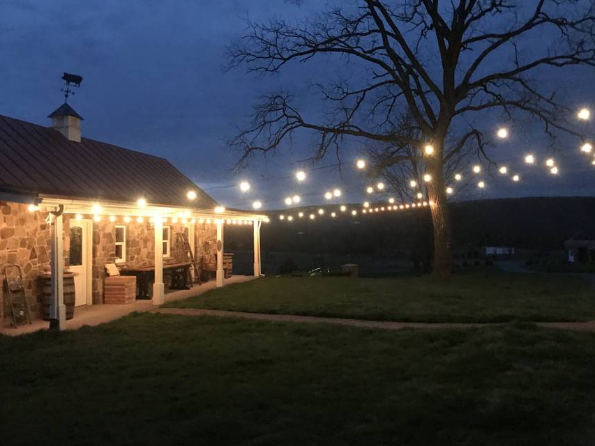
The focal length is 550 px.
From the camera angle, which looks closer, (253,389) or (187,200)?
(253,389)

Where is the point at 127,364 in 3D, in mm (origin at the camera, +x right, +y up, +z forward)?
(-2093, -1754, 6871)

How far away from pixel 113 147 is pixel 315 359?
11444mm

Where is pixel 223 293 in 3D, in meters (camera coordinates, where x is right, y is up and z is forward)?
(-1.93, -1.83, 14.49)

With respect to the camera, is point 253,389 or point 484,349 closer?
point 253,389

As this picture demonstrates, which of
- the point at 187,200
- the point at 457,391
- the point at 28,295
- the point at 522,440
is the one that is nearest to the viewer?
the point at 522,440

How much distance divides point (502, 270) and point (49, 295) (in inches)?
910

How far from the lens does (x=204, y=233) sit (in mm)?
18610

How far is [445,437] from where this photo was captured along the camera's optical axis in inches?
168

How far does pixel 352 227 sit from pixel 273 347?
50.7 metres

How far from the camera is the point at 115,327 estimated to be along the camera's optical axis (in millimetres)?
9562

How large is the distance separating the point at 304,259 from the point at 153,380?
38.4 metres

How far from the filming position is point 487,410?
4.81 meters

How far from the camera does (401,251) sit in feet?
159

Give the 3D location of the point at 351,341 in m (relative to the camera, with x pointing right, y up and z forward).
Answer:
(0.80, -1.76, 8.21)

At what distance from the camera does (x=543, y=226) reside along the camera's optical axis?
70.2 m

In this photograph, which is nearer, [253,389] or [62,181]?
[253,389]

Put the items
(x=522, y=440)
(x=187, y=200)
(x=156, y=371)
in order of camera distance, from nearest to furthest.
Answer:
(x=522, y=440)
(x=156, y=371)
(x=187, y=200)

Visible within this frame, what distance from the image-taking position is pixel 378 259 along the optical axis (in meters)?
48.1

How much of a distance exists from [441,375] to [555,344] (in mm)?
2035

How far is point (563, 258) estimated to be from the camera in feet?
147

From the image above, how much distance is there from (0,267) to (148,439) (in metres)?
6.57

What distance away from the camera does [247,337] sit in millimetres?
8551
